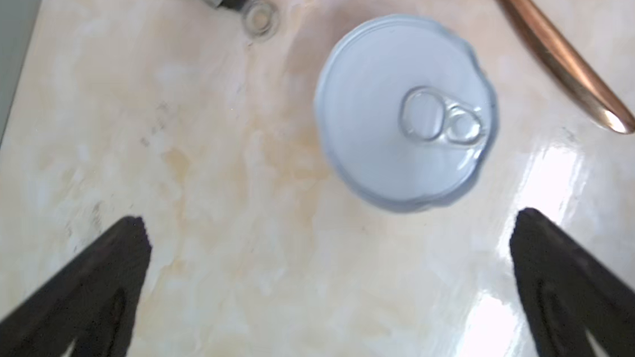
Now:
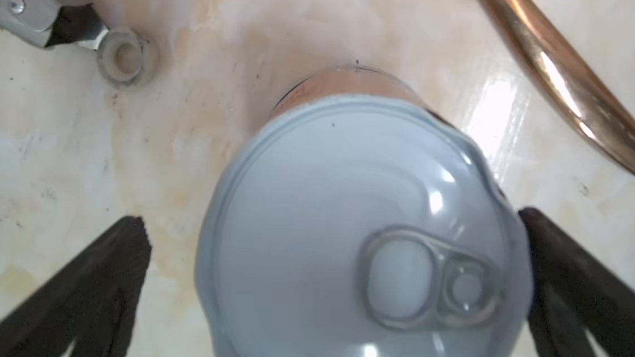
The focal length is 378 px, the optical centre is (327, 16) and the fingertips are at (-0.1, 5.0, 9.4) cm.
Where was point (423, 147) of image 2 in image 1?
[442, 47]
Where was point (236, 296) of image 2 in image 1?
[334, 126]
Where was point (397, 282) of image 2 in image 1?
[423, 119]
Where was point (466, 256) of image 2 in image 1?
[464, 108]
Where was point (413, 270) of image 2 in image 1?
[432, 113]
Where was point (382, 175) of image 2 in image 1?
[417, 61]
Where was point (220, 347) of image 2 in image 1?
[327, 155]
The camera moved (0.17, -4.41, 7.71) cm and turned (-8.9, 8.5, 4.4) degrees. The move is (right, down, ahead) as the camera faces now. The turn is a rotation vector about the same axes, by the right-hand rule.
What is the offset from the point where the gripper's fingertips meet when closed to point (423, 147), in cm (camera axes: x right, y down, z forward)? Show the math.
In image 1: (442, 47)
Lens distortion: small
Without the rotation = (442, 47) rotated by (8.9, -8.5, -4.4) degrees = (383, -18)
Shift in y = -18 − 147 = -165 px
Pixels from centre = -18 − 16 = -34 px
Depth = (focal length × move down − pixels from centre × move ahead) / shift = (378 × (-4.41) − (-34) × 7.71) / (-165) = (-1666.98 − (-262.14)) / (-165) = -1404.84 / (-165) = 8.5 cm
Right of the camera ≈ 2.2 cm
Down from the camera ≈ 2.8 cm
Offset = (right, down, depth) − fingertips = (2.2, 2.8, 8.5) − (-0.1, 5.0, 9.4) = (2.3, -2.2, -0.9) cm
If I closed now, would that point be between the fingertips? no
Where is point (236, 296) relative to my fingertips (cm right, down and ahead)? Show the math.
In image 1: (334, 126)
Lens distortion: small
Without the rotation = (334, 126) rotated by (8.9, -8.5, -4.4) degrees = (284, 66)
Shift in y = 66 − 296 = -230 px
Pixels from centre = 66 − 16 = 50 px
Depth = (focal length × move down − pixels from centre × move ahead) / shift = (378 × (-4.41) − 50 × 7.71) / (-230) = (-1666.98 − 385.5) / (-230) = -2052.48 / (-230) = 8.9 cm
Right of the camera ≈ -2.2 cm
Down from the camera ≈ 6.2 cm
Offset = (right, down, depth) − fingertips = (-2.2, 6.2, 8.9) − (-0.1, 5.0, 9.4) = (-2.1, 1.2, -0.5) cm
If I closed now, would that point be between the fingertips? maybe
